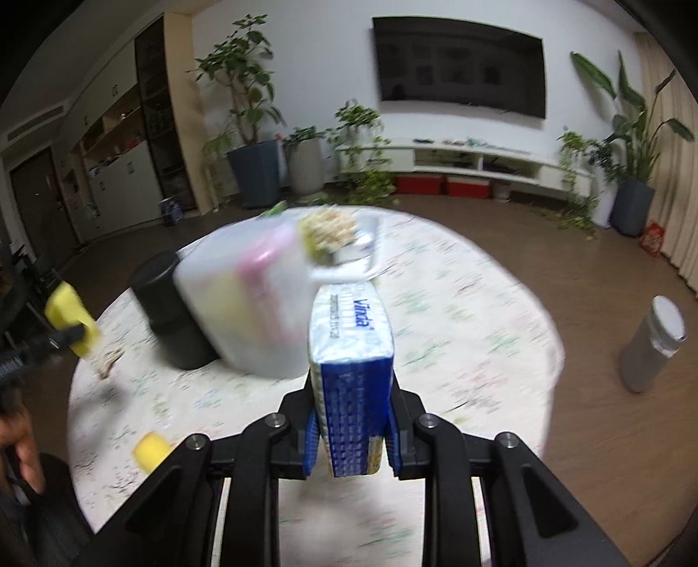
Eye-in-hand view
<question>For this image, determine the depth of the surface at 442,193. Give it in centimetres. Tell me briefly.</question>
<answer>The depth of the surface at 442,193 is 186.4 centimetres.</answer>
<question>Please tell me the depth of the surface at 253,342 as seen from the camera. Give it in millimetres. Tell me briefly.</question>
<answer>Seen from the camera, the surface at 253,342 lies at a depth of 214 millimetres.</answer>
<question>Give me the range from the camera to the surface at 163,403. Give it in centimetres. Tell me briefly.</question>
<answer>The surface at 163,403 is at a depth of 21.4 centimetres.</answer>
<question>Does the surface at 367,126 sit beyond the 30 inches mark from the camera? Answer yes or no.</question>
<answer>yes</answer>
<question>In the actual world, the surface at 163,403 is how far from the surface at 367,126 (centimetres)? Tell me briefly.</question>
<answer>Between the surface at 163,403 and the surface at 367,126, the distance is 191.4 centimetres.</answer>
